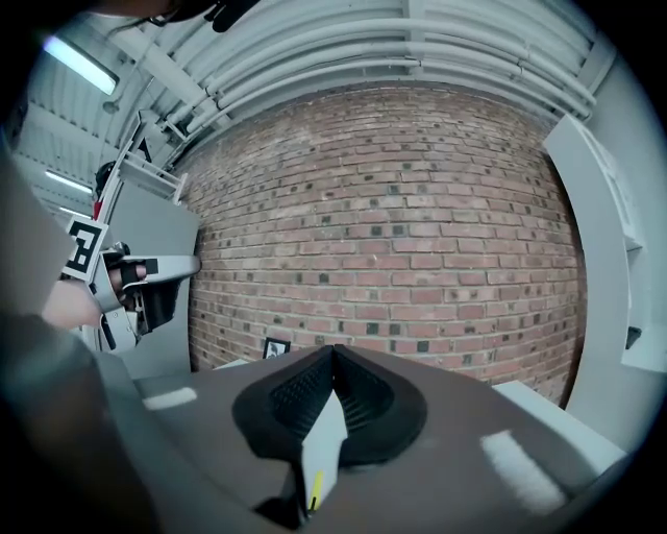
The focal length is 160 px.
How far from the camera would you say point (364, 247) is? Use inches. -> 23in
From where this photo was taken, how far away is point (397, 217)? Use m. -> 0.56m
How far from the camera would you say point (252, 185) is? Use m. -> 0.77m
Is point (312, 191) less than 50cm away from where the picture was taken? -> No
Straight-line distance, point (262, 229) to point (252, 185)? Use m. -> 0.32m
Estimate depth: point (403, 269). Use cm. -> 53cm
